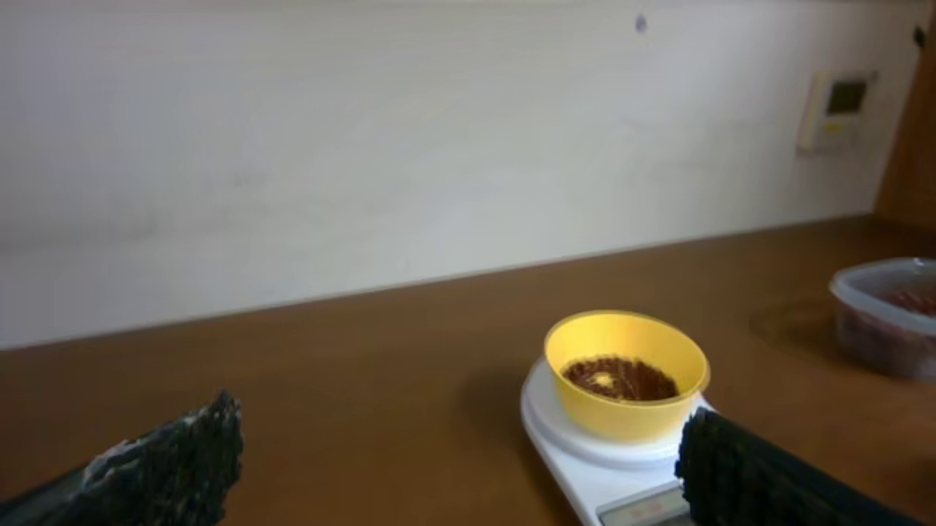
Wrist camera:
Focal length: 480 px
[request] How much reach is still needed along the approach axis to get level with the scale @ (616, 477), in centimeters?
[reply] roughly 16.1 centimeters
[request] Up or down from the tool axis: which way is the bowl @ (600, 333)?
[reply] down
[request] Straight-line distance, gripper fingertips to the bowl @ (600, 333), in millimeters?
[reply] roughly 343 millimeters
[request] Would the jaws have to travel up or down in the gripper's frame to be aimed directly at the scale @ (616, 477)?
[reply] down
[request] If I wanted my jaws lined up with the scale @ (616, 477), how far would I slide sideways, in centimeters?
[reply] 10.4 centimeters to the right
